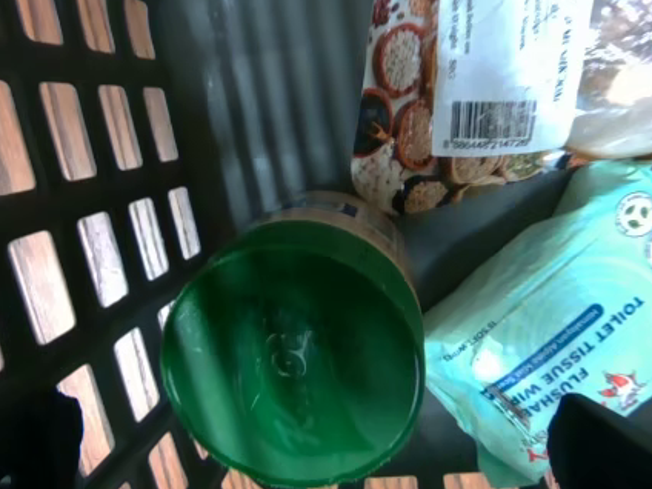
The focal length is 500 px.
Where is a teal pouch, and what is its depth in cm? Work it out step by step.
Location: (588, 316)
Edges: (515, 238), (651, 396)
Size in the image = sqrt((651 - 515)^2 + (396 - 238)^2) = 208 px
Physical size: about 6.7 cm
Distance = focal length * physical size / size in the image = 500 * 6.7 / 208 = 16.1 cm
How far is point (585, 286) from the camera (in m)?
0.159
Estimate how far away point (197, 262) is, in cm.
18.6
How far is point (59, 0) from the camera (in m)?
0.131
